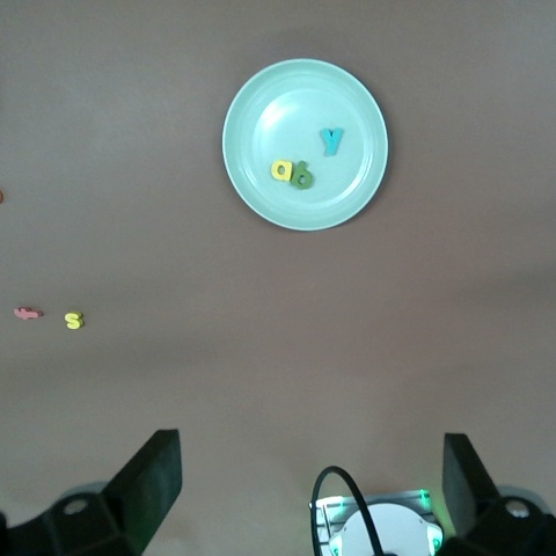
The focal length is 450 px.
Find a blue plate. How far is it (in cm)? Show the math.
Pixel: (282, 110)
Endpoints: (245, 84), (364, 204)
Apparent span = √((364 − 245)² + (204 − 84)²) = 169 px
True span ≈ 19.7 cm
Distance from the camera = focal length × true span / apparent span = 450 × 19.7 / 169 = 52.5 cm
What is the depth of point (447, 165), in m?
0.561
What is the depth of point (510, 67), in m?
0.524
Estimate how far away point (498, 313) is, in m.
0.620
